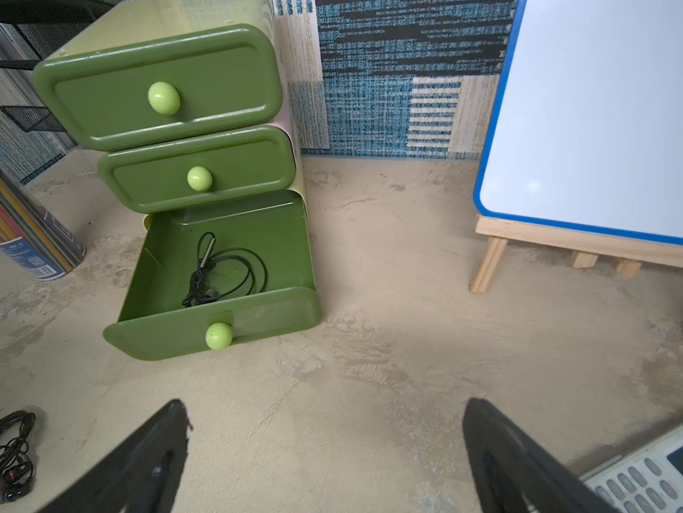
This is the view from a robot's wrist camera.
Q: Compute the offset of the calculator from the fingertips (where they meet when closed) in the camera frame, x right, y down, z forward, in inches.
A: [8.7, 3.6, 3.9]
Q: State the position of the round green knob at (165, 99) relative to the fingertips of the gripper as x, y, z values in inches, with the camera axes being x right, y down, z forward.
A: [-5.4, -6.8, 5.9]
